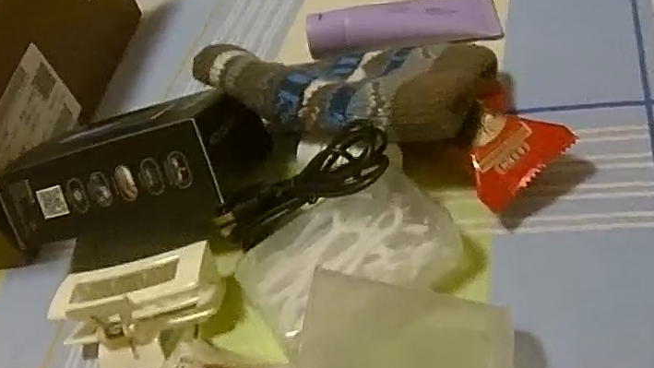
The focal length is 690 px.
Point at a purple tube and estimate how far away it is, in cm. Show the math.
Pixel: (445, 17)
Edges: (307, 35), (496, 13)
Size in pixels = √((496 − 307)² + (35 − 13)²) = 190 px
Real size ≈ 11.1 cm
Depth = focal length × real size / size in pixels = 690 × 11.1 / 190 = 40.3 cm
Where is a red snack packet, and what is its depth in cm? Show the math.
Pixel: (512, 150)
Edges: (481, 118), (535, 175)
Size in pixels = √((535 − 481)² + (175 − 118)²) = 79 px
Real size ≈ 3.6 cm
Depth = focal length × real size / size in pixels = 690 × 3.6 / 79 = 31.4 cm
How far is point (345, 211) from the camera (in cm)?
29.3
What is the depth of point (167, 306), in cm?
28.9
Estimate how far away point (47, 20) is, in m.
0.387
